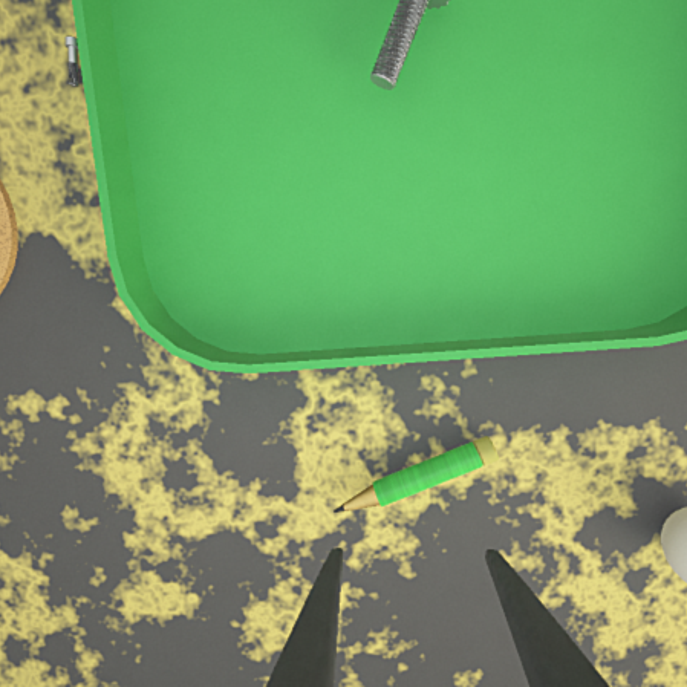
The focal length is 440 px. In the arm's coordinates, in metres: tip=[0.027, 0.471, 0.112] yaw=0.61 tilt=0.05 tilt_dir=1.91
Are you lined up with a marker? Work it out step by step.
Marker: at (424, 475)
Spot straight below the gripper: (393, 443)
Gap right in the picture ≈ 0.015 m
Gap up in the picture ≈ -0.012 m
Picture right, in the arm's axes = (cos(yaw), sin(yaw)) = (cos(0.61), sin(0.61)) = (0.820, 0.573)
Picture up, in the arm's axes = (-sin(yaw), cos(yaw)) = (-0.573, 0.820)
Move = gap right · picture right + gap up · picture up = 0.015 · (0.820, 0.573) + (-0.012) · (-0.573, 0.820) = (0.019, -0.001) m
Target = tip + move = (0.027, 0.471) + (0.019, -0.001) = (0.046, 0.470) m
Length of the move = √(0.019² + (-0.001)²) = 0.019 m
Lined up (within 0.02 m)? 0.019 < 0.02, so yes
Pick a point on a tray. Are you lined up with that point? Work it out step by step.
Tray: at (449, 185)
Spot straight below the gripper: (393, 443)
Gap right in the picture ≈ 0.025 m
Gap up in the picture ≈ 0.130 m
Picture right, in the arm's axes = (cos(yaw), sin(yaw)) = (cos(0.61), sin(0.61)) = (0.820, 0.573)
Picture up, in the arm's axes = (-sin(yaw), cos(yaw)) = (-0.573, 0.820)
Move = gap right · picture right + gap up · picture up = 0.025 · (0.820, 0.573) + 0.130 · (-0.573, 0.820) = (-0.054, 0.121) m
Target = tip + move = (0.027, 0.471) + (-0.054, 0.121) = (-0.027, 0.592) m
Length of the move = √((-0.054)² + 0.121²) = 0.133 m
Lined up (within 0.02 m)? 0.133 ≥ 0.02, so no
